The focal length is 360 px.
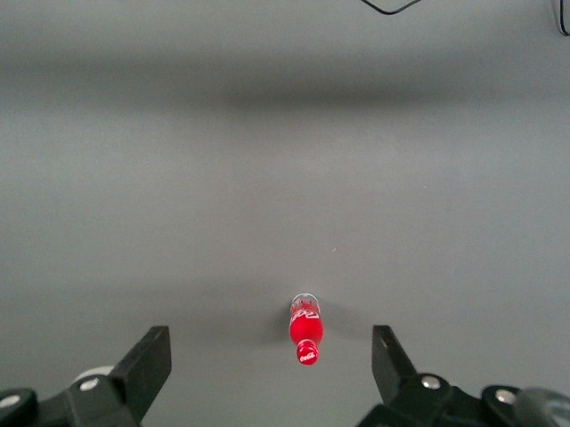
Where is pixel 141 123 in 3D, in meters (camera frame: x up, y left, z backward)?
(0.153, 0.260, -0.618)

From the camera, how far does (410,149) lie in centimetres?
61.9

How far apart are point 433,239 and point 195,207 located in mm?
428

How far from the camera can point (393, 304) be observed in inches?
25.37

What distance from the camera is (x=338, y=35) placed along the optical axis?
603 millimetres

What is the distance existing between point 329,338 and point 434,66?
0.516m

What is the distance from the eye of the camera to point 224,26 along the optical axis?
602 millimetres

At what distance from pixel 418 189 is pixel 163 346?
1.861 ft

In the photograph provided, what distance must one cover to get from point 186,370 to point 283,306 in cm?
22.0

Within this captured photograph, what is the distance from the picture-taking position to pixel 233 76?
0.612 m

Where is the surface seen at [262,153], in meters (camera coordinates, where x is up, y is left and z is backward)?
(0.101, 0.050, -0.623)

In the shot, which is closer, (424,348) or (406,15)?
(406,15)

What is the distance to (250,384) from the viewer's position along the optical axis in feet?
2.180

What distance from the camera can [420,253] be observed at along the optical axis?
634 mm

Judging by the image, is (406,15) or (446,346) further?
(446,346)

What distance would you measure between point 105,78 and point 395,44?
19.68 inches

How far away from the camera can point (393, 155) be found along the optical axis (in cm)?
62.0

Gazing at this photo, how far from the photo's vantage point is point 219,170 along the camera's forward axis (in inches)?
24.61

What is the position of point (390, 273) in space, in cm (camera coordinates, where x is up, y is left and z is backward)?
(-11.4, -18.1, -63.9)

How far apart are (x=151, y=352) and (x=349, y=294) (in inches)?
21.79
